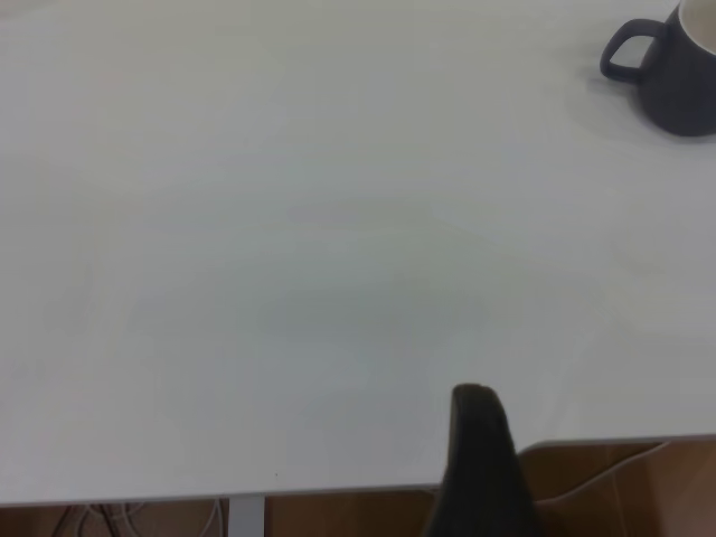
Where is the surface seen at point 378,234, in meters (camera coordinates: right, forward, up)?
(0.010, 0.523, 0.032)

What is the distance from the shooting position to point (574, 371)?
1.545 ft

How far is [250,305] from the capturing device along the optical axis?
498mm

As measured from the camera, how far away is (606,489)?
1.203m

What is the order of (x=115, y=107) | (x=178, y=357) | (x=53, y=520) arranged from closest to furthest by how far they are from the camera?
(x=178, y=357) → (x=115, y=107) → (x=53, y=520)

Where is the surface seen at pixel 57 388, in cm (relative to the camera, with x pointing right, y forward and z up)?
(-21.1, 47.5, -7.7)

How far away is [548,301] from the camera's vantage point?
1.622ft

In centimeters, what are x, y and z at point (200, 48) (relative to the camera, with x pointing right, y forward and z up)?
(-14.5, 60.9, 20.2)

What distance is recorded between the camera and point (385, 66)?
597 millimetres

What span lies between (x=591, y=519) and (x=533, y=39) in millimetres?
884

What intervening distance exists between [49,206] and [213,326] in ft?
0.562

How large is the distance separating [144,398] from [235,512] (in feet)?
2.511

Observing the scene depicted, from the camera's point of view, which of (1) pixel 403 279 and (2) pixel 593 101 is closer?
(1) pixel 403 279

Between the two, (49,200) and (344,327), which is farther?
(49,200)

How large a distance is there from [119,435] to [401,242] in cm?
24.0

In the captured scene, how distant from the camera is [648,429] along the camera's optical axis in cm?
45.2

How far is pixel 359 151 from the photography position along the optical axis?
21.95 inches

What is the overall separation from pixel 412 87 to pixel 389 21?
0.078 meters

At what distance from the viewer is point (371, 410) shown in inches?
18.21

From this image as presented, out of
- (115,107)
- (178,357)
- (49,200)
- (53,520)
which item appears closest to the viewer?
(178,357)

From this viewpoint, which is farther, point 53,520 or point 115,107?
point 53,520

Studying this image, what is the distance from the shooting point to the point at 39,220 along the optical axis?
21.03 inches

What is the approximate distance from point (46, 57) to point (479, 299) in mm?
434
